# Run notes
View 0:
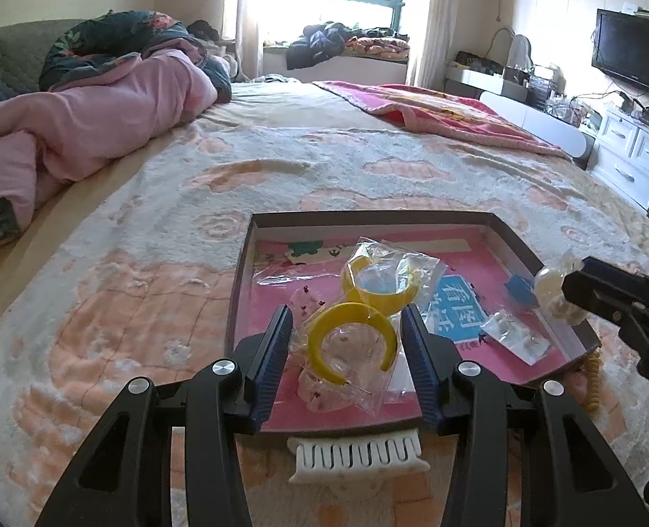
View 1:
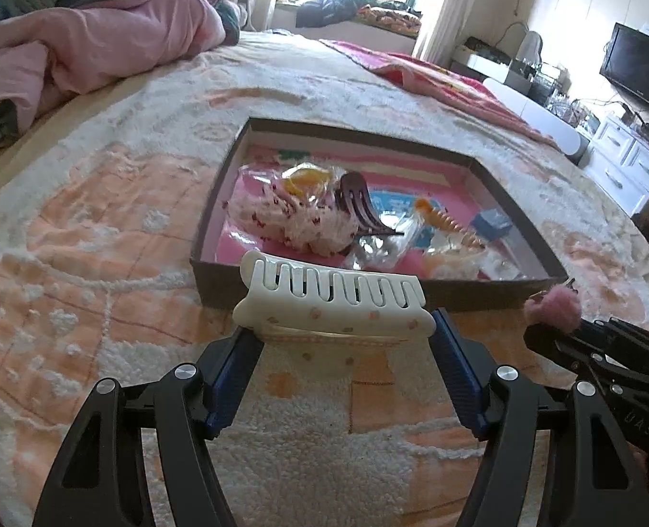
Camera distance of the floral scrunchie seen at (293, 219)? 191 millimetres
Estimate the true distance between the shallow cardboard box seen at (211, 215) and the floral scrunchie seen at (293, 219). 55 millimetres
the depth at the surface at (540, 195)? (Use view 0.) 488 millimetres
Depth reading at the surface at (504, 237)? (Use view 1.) 288 millimetres
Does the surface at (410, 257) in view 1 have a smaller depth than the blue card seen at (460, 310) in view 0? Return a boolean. true
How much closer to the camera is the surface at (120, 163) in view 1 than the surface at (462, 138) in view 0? 459 millimetres
